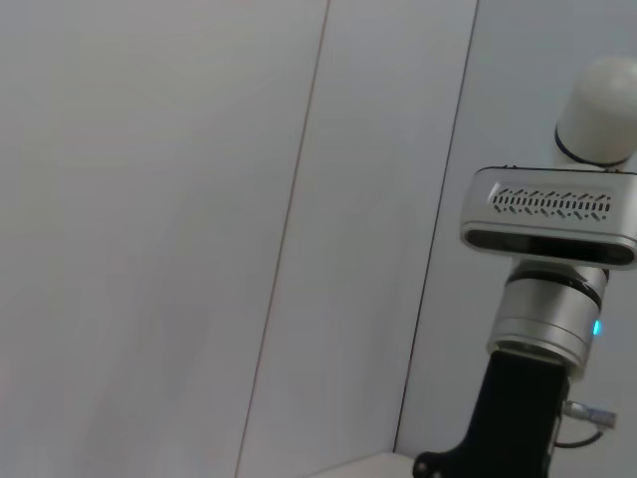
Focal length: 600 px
### How far into the scene is point column 97, row 386, counting from the camera?
Roughly 49.5cm

### How far into the scene is point column 198, row 365, counting from the camera?
Roughly 58.8cm

### How far into the scene is point column 356, row 285, counting from the camera?
Roughly 81.6cm

### How far into the scene is point column 100, row 393, counting from the camera?
Roughly 49.7cm

### How far into the scene is point column 261, row 142, counting from the camera?
Roughly 61.0cm

### How far into the scene is point column 334, row 353, counting from the camera?
Roughly 79.5cm

